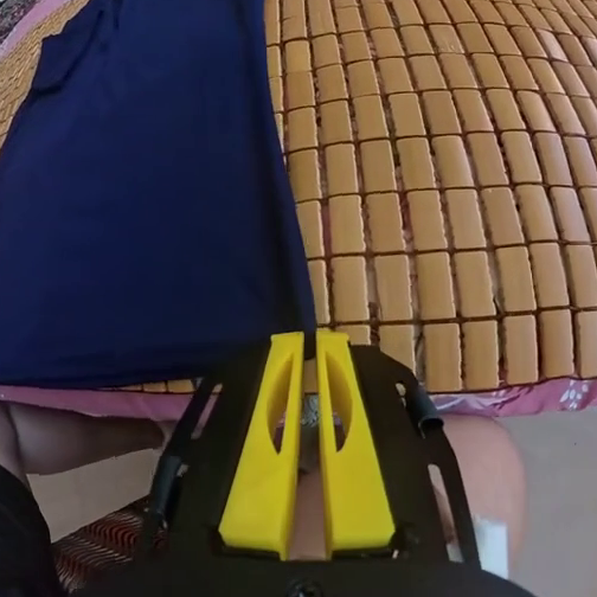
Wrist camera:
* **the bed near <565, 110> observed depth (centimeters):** 16.4
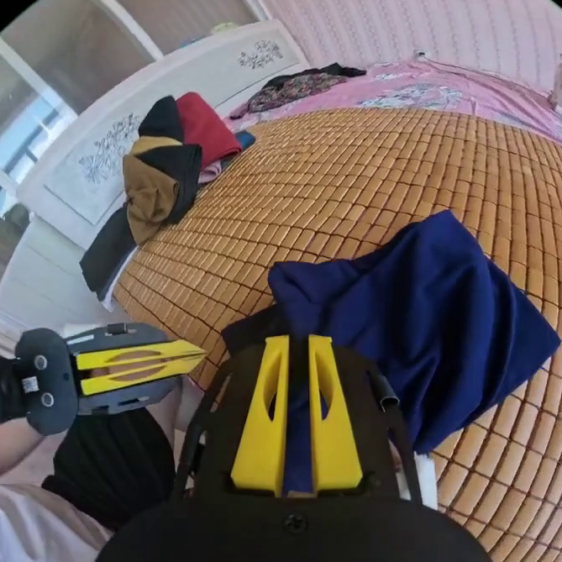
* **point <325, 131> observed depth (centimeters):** 54.9
